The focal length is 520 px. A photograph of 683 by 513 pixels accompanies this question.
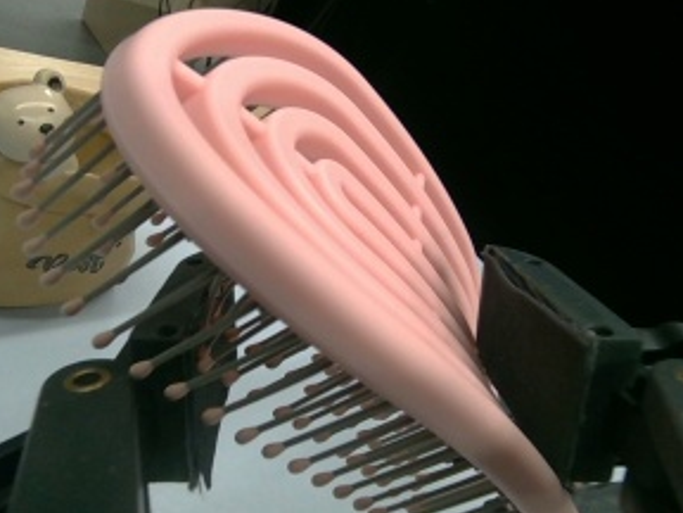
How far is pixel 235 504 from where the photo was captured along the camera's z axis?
211mm

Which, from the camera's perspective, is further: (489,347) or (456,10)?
(456,10)

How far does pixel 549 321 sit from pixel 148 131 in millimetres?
64

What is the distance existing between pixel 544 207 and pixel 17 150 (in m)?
1.192

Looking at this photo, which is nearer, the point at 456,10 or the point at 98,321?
the point at 98,321

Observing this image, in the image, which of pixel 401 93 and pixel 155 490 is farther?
pixel 401 93

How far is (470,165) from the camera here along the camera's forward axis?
4.427 ft

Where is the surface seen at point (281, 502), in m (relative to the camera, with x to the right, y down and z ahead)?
(-0.027, 0.107, 0.223)

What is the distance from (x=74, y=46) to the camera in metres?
1.700

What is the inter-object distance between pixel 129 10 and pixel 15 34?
0.363 m

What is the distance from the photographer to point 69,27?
5.866 ft

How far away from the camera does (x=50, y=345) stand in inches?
8.44

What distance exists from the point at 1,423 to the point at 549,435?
19.0cm

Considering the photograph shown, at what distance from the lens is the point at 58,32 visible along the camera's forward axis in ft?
5.611

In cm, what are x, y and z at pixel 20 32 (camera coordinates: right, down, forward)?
(-103.5, -72.4, 157.8)

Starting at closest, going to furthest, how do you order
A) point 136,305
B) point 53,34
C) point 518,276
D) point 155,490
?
point 518,276
point 155,490
point 136,305
point 53,34

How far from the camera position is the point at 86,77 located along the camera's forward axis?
42.5 centimetres

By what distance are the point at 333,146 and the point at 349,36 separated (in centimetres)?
144.8

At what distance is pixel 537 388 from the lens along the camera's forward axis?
85 millimetres

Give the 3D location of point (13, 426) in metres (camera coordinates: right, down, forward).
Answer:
(-0.123, 0.064, 0.183)

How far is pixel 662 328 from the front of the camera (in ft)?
0.585

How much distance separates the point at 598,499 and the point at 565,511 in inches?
1.19

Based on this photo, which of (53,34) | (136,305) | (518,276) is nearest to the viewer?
(518,276)
